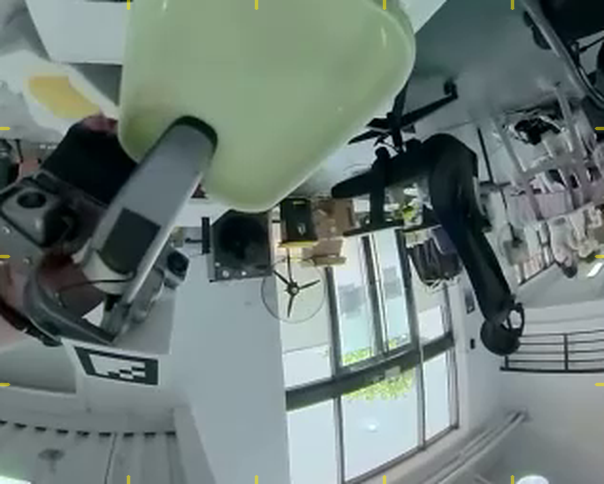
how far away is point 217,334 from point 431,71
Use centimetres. 309.6 centimeters.
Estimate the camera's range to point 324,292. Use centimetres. 414.3 centimeters.
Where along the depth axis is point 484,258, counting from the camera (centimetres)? 99.1 centimeters.
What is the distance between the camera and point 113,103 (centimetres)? 84.7 centimeters.
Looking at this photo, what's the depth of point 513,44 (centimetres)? 90.5 centimeters.
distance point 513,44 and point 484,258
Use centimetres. 88.9 centimeters.
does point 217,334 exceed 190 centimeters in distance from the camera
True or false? True.
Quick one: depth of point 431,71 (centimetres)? 106.4 centimeters.
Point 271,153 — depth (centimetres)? 11.5 centimeters.
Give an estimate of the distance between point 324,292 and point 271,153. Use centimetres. 410.7 centimeters.
